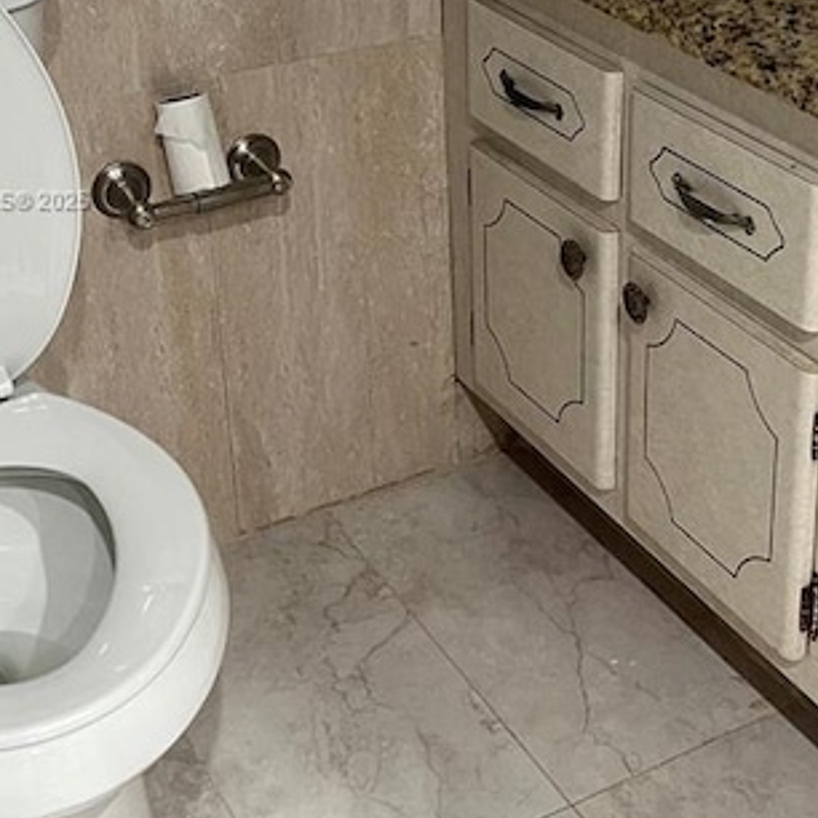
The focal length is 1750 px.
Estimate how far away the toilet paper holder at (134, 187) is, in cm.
191.9
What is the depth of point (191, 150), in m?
1.903
